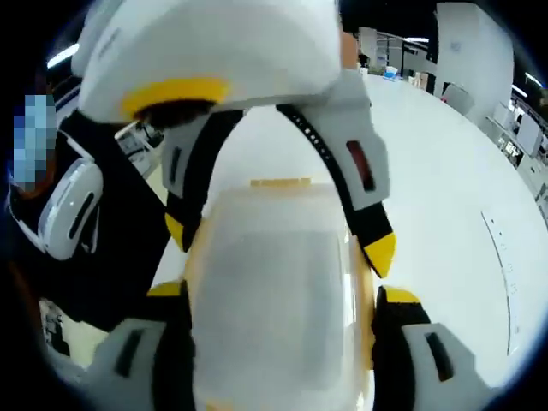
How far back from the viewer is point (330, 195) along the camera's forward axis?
256mm

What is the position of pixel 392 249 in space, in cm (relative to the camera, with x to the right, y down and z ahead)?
(6.1, 2.3, 8.6)

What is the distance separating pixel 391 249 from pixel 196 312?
20.1 cm

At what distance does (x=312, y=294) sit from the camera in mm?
169

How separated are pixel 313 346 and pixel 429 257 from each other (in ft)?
0.575

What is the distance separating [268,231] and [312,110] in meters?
0.181

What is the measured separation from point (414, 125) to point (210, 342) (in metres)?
0.687

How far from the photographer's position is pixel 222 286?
184mm

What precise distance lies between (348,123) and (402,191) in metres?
0.248

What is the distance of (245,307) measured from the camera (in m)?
0.166

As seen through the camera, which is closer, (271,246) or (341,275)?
(341,275)

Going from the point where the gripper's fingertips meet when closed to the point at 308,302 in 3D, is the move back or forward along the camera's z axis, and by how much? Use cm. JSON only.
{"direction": "forward", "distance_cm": 3.6}

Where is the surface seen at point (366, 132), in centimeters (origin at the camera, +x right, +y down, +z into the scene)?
(3.3, -3.1, 6.3)

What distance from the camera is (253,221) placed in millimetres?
242

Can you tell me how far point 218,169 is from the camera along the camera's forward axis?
0.333 metres

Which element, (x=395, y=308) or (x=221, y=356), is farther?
(x=221, y=356)

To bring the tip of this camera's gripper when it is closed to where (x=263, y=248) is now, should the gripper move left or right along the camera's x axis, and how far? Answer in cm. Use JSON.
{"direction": "left", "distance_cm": 3.5}

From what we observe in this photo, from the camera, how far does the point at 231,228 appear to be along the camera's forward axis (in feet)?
0.780

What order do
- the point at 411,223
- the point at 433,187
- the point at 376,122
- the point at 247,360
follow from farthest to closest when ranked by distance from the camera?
the point at 376,122 > the point at 433,187 > the point at 411,223 > the point at 247,360

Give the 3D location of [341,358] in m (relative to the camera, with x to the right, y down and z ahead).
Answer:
(0.054, 0.141, 0.119)

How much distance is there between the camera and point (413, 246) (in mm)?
184

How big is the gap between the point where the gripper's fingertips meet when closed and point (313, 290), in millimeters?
57

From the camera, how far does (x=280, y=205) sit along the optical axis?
25.4cm

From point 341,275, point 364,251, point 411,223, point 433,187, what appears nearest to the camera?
point 364,251

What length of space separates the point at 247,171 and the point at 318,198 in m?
0.141

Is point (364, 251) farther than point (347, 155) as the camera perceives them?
Yes

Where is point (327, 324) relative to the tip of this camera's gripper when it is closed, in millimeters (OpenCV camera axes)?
(32, 58, 18)
